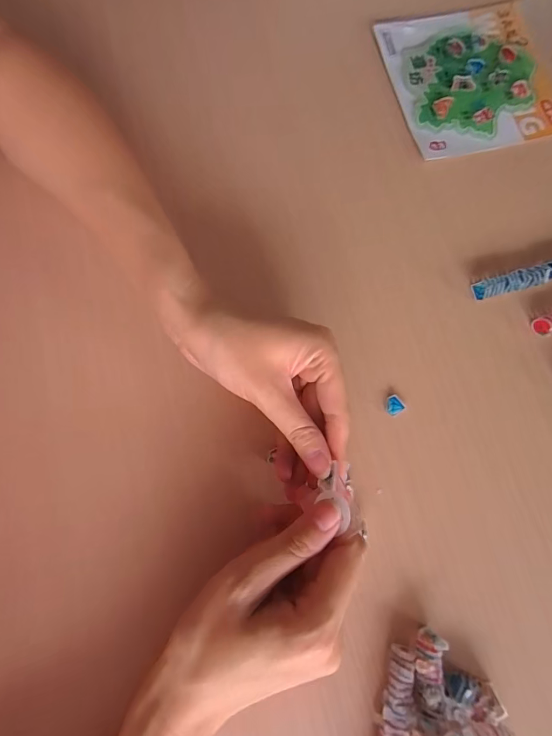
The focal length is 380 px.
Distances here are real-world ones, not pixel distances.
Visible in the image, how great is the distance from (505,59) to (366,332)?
0.266 meters

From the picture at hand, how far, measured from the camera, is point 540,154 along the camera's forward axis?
1.010 ft

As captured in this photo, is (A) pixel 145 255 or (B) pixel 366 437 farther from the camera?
(B) pixel 366 437

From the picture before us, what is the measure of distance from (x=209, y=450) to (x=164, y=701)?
0.425ft

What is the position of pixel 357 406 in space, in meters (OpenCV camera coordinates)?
(0.055, 0.026, 0.260)

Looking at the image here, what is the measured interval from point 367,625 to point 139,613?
139mm

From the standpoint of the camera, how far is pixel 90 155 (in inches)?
9.22

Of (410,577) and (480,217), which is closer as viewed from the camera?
(410,577)

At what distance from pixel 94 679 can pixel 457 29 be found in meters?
0.541

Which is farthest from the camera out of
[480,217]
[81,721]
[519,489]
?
[480,217]

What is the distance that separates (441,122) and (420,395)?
0.220 metres

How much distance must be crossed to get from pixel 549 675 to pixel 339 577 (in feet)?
0.573

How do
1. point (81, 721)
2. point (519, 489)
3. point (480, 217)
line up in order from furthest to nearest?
point (480, 217)
point (519, 489)
point (81, 721)

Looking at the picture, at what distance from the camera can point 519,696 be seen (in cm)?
23.5

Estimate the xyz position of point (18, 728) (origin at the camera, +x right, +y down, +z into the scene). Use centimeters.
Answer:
(-14.9, 20.8, 21.7)

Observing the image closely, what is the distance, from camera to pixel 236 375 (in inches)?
8.09

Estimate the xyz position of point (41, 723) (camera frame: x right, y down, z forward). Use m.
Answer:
(-0.135, 0.204, 0.217)

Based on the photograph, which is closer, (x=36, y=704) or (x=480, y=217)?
(x=36, y=704)

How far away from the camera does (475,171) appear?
0.986 feet

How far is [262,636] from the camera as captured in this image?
0.562 feet

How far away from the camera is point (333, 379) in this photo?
8.30 inches

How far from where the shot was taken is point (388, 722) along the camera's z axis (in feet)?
0.706

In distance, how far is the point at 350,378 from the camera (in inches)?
10.24
